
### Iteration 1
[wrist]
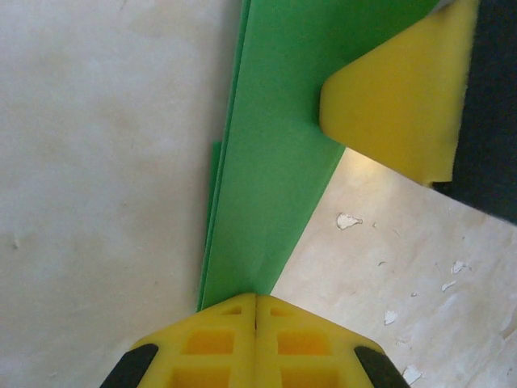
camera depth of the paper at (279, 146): 0.087 meters.

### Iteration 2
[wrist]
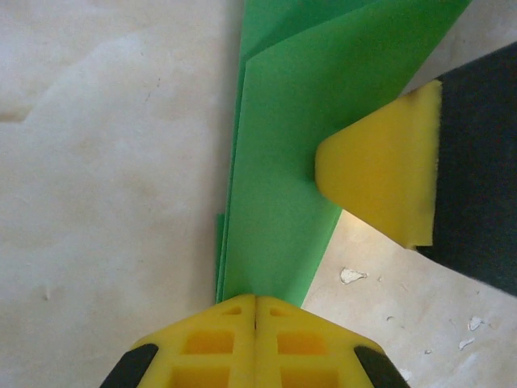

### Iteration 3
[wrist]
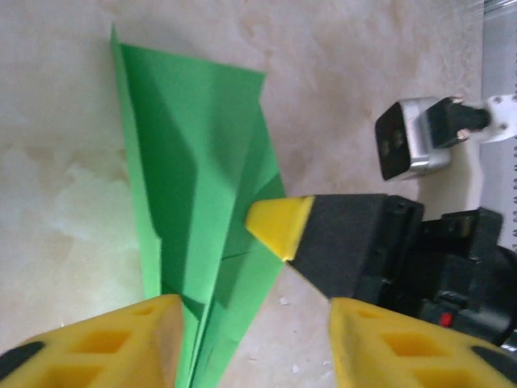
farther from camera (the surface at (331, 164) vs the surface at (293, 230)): The surface at (331, 164).
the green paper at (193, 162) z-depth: 0.132 meters.
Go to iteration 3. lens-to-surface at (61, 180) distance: 0.135 meters.
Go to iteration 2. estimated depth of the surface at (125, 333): 0.081 meters.
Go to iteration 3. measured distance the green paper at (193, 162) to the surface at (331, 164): 0.159 meters.
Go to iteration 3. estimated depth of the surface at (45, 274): 0.131 meters.
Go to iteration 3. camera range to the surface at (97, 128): 0.145 meters.
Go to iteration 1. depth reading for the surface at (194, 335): 0.070 meters.
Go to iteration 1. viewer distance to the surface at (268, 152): 0.086 meters.
